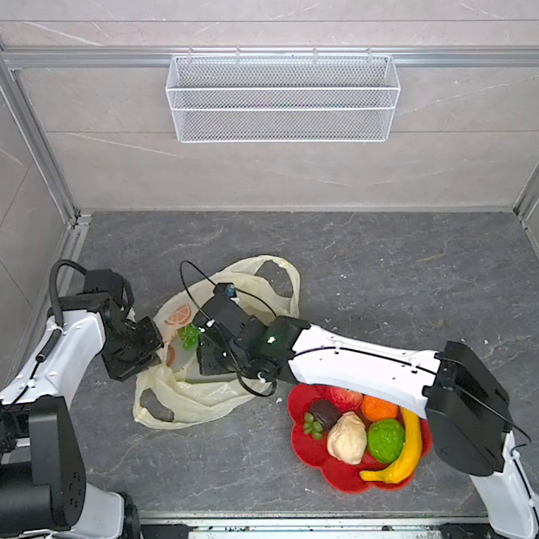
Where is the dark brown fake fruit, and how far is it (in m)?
(327, 411), 0.840 m
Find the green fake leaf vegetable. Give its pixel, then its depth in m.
(386, 436), 0.805 m
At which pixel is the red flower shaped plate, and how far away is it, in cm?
(316, 454), 83.5 cm
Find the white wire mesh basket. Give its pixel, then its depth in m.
(206, 105), 0.952 m
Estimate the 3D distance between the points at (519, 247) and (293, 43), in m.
0.728
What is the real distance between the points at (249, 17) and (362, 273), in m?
0.593
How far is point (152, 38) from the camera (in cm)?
91.6
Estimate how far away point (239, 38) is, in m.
0.919
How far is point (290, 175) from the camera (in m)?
1.182
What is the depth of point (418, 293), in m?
1.068
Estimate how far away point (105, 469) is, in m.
0.837
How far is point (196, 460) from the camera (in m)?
0.843
